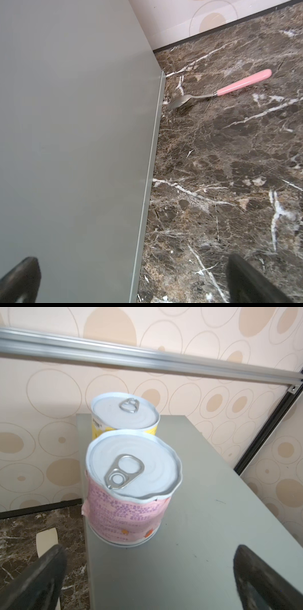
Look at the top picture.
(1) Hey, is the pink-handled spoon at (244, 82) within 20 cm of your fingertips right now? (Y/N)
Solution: N.
